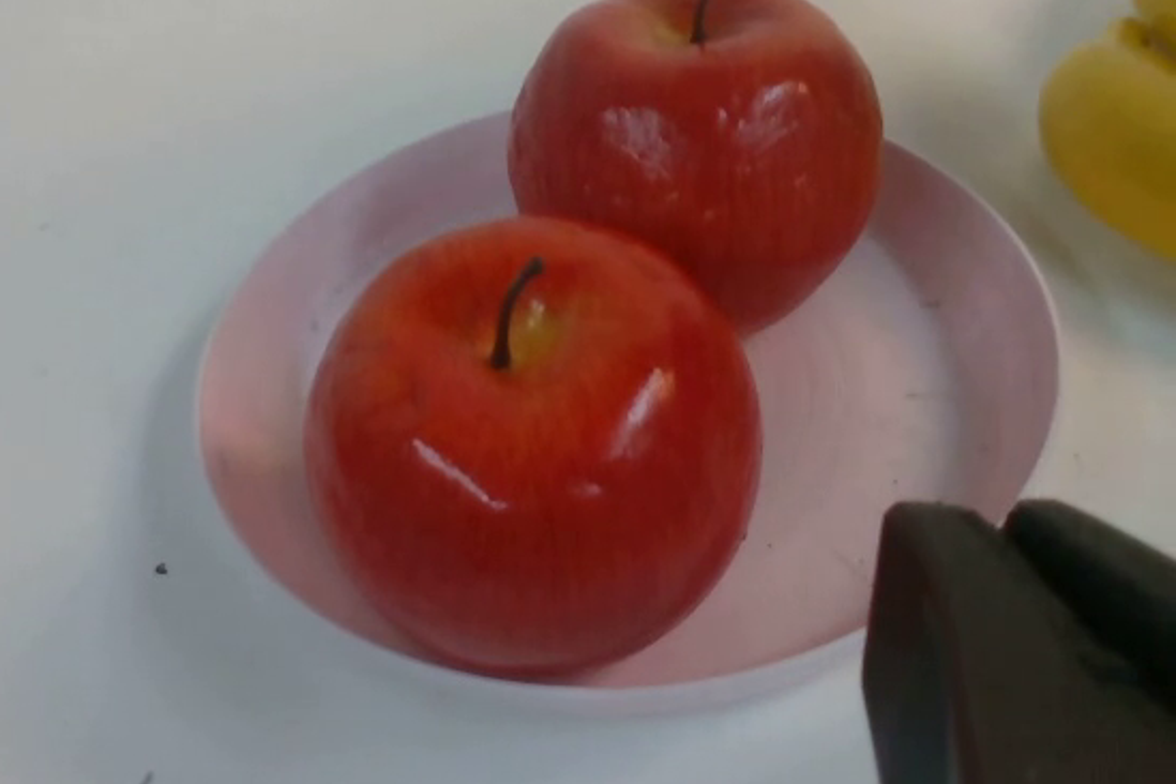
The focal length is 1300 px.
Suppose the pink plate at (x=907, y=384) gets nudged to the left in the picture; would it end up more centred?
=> yes
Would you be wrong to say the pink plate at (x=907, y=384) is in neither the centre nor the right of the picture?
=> yes
